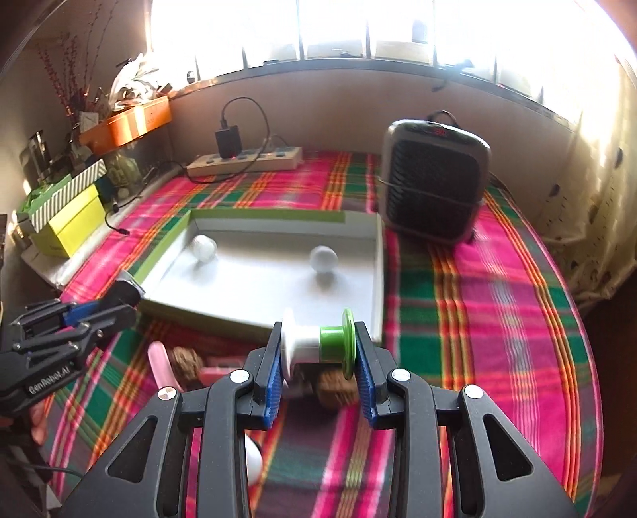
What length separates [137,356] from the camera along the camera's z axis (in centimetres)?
17.8

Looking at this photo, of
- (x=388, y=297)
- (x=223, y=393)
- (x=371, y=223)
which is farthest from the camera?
(x=371, y=223)

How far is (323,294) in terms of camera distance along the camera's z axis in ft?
0.73

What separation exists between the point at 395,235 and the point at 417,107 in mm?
331

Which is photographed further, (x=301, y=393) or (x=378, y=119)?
(x=378, y=119)

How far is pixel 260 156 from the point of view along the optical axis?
44.3 centimetres

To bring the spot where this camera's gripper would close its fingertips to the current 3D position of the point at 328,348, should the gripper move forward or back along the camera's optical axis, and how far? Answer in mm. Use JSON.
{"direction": "back", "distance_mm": 31}

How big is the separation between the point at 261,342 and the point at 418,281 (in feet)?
0.51

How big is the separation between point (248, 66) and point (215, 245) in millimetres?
456

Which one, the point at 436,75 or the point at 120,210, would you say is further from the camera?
the point at 120,210

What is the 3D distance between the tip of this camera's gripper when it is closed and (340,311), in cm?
8.0

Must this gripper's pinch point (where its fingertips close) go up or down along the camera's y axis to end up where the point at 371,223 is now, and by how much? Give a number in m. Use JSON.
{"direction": "up", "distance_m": 0.083}

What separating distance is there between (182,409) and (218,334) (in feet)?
0.45

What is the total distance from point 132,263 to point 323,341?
319mm

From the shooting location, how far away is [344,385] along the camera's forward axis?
14.2cm

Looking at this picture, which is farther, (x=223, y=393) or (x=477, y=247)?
(x=477, y=247)

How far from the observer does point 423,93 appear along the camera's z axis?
0.37 m

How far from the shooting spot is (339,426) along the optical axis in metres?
0.14

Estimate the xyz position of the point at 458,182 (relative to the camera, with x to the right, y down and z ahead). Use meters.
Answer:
(0.138, -0.082, 0.201)

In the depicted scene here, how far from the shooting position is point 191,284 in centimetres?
23.9

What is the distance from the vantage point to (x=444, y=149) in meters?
0.19

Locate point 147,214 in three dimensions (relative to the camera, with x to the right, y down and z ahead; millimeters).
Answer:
(-311, -96, 368)

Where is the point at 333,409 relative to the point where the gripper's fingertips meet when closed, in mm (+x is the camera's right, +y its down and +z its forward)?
(11, 62, 21)

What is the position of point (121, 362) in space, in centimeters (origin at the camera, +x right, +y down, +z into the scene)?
(-19.4, 9.4, 17.2)

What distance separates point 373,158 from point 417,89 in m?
0.18

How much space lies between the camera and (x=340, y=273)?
238 millimetres

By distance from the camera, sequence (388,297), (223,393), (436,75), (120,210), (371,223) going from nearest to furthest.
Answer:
(223,393) < (388,297) < (371,223) < (436,75) < (120,210)
